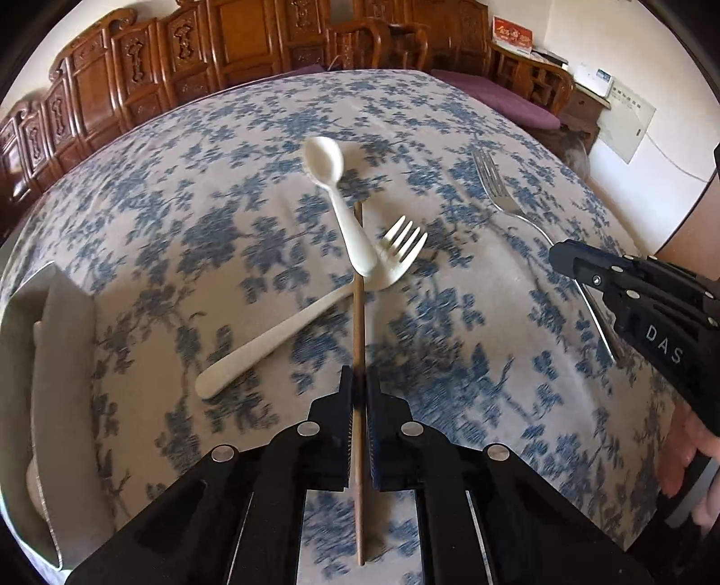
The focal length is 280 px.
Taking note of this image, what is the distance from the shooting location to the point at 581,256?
0.379 feet

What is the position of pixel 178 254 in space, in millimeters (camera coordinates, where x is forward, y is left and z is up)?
(168, 132, 37)

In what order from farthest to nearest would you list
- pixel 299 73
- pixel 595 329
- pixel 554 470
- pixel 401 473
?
pixel 299 73 → pixel 595 329 → pixel 554 470 → pixel 401 473

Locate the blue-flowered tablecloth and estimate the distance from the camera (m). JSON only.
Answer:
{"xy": [179, 224], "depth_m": 0.184}

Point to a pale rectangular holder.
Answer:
[49,360]

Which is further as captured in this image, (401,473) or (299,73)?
(299,73)

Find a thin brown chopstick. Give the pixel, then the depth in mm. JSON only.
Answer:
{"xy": [358, 315], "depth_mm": 140}

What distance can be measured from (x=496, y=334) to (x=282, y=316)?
120 mm

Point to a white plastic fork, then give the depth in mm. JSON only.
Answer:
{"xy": [311, 315], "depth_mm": 145}

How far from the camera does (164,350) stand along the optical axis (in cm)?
13.3

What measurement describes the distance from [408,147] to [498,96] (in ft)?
2.794

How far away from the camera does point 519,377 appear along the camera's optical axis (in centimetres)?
13.1

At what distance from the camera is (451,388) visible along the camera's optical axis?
129mm

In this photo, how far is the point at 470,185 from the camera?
212 millimetres

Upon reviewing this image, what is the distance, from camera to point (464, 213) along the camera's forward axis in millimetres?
192

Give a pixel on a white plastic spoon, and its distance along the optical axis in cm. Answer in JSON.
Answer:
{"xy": [339, 211], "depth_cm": 17.7}

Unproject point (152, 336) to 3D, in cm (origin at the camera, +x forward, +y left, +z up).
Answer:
(13.7, 13.0, -1.9)

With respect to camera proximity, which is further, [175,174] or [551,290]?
[175,174]

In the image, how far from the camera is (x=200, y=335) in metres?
0.139

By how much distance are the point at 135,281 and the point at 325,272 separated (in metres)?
0.147

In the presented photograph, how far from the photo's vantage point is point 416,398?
0.126m

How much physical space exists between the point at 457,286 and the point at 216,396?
149mm
